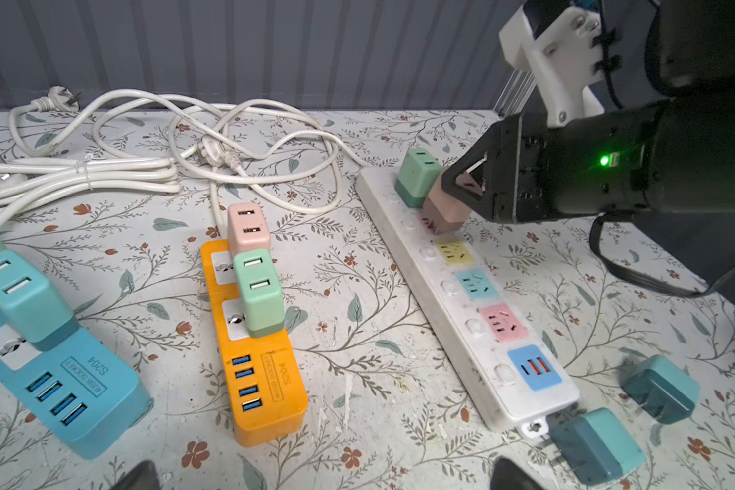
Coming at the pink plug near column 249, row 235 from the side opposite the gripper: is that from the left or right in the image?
left

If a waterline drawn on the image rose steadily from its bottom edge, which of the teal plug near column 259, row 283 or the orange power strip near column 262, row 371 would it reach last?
the teal plug

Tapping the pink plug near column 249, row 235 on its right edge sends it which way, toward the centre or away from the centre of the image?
away from the centre

